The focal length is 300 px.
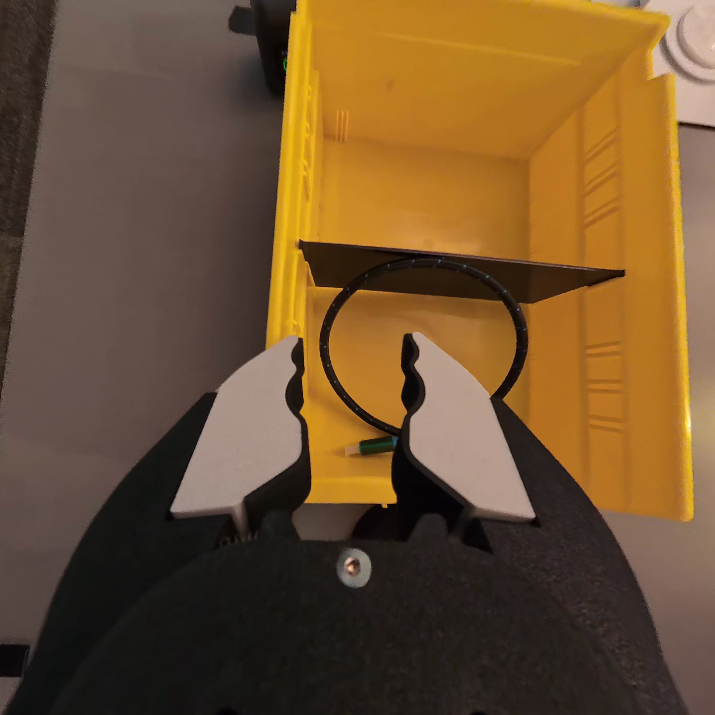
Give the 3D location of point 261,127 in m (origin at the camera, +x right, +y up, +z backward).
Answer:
(-0.080, 0.191, -0.249)

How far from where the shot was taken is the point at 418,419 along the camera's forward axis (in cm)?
8.3

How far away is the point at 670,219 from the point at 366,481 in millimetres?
225

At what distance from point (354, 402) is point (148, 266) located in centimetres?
19.0

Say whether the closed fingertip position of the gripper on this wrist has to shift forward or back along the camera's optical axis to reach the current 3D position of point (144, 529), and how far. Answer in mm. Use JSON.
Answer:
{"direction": "back", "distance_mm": 86}

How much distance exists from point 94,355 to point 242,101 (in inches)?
9.25

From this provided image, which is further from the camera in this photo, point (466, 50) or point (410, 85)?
point (410, 85)

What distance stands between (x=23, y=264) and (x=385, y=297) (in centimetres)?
27.4

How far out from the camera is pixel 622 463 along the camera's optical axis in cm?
17.8

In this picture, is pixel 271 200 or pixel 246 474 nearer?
pixel 246 474

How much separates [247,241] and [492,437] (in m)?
0.234

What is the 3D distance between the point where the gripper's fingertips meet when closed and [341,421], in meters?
0.109

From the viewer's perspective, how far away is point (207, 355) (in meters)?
0.231

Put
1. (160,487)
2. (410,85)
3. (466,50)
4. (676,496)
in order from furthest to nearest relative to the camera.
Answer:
(410,85) > (466,50) > (676,496) > (160,487)

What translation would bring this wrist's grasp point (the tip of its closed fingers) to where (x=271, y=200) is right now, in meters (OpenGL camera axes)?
(-0.069, 0.120, -0.102)

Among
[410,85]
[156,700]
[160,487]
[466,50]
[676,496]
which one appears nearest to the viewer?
[156,700]

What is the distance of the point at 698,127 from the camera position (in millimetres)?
292

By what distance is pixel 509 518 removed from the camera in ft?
0.200

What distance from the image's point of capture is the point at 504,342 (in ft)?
0.832

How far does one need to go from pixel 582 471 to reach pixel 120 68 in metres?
0.463

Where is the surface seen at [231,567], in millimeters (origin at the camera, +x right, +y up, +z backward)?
(-21, -34, -49)

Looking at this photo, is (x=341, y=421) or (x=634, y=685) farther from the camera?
(x=341, y=421)

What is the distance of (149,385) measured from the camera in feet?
0.740

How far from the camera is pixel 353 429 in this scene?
0.772ft

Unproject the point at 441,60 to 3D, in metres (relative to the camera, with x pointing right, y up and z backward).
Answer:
(0.055, 0.194, -0.196)

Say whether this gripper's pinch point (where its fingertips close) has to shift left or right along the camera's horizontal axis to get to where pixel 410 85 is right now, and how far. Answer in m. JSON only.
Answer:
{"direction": "right", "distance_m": 0.038}

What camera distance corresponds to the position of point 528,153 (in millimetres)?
263
